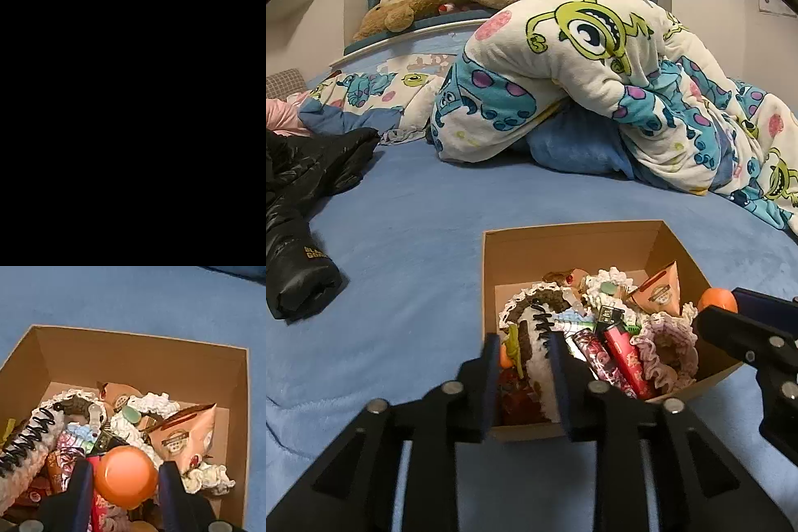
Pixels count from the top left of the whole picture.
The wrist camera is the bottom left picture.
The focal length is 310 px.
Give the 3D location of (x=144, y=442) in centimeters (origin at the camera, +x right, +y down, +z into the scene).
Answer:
(0.9, 3.4, 23.8)

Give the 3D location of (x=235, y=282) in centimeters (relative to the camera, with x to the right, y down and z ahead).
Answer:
(16.8, -18.9, 46.7)

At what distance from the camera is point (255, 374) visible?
13.14 inches

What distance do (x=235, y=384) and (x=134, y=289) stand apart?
256 millimetres

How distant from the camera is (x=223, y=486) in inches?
7.93

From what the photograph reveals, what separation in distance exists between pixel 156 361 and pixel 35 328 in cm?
11.8

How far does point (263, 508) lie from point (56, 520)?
207 mm

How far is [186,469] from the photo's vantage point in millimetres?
196

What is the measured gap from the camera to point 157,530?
0.192 meters

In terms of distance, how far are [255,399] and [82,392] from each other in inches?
6.98

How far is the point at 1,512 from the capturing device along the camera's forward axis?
160 millimetres

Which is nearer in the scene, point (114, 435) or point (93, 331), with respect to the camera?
point (114, 435)

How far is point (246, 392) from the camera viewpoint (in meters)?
0.216

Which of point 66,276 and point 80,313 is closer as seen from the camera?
point 80,313

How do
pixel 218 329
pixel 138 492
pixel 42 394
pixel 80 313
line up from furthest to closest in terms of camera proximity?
1. pixel 80 313
2. pixel 218 329
3. pixel 42 394
4. pixel 138 492

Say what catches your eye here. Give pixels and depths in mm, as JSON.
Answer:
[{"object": "box", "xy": [145, 350], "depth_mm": 269}, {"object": "orange ball", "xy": [125, 476], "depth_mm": 120}]

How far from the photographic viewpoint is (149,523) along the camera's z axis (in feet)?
0.634

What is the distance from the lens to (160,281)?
18.47 inches
